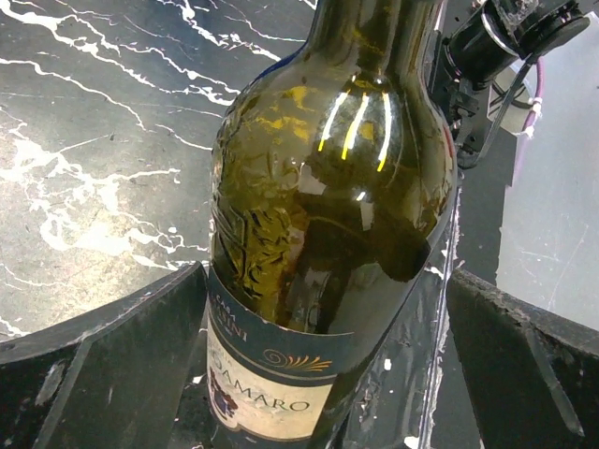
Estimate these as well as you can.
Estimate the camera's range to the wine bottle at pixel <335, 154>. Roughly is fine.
About 9 centimeters
